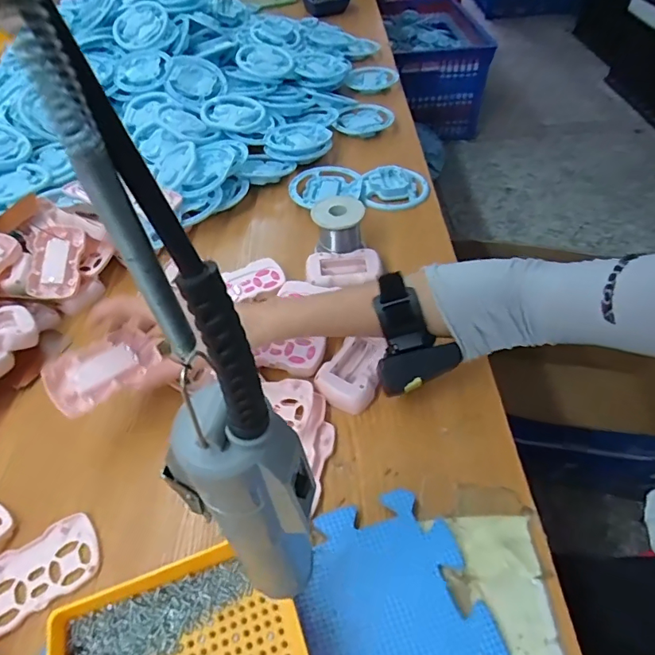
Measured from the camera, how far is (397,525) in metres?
0.371

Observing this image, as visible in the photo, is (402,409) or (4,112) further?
(4,112)

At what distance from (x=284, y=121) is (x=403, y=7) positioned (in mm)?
2103

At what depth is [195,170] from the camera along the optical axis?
0.641 m

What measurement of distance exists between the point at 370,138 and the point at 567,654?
0.699m

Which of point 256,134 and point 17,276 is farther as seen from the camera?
point 256,134

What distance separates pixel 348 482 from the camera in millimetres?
401

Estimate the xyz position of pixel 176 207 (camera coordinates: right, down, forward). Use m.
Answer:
(-0.196, -0.159, 0.596)

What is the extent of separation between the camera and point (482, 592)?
349mm

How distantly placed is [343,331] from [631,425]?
648 mm

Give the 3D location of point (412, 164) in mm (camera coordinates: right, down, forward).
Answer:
(145, -284, 796)

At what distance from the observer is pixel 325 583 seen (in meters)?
0.346

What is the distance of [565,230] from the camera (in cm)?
184.9

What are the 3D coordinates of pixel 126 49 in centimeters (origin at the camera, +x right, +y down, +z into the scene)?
(-36.3, -50.4, 79.6)

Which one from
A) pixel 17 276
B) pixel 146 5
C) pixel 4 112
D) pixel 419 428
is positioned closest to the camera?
pixel 419 428

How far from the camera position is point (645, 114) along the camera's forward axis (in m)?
2.199

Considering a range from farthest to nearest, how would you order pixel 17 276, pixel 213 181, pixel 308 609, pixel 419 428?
1. pixel 213 181
2. pixel 17 276
3. pixel 419 428
4. pixel 308 609

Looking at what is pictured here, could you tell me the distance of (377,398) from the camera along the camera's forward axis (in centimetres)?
44.8

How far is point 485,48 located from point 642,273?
2147mm

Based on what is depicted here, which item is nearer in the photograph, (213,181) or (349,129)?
(213,181)

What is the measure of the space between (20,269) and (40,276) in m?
0.024

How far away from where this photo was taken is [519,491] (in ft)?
1.287

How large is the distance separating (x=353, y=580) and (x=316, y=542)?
0.121ft
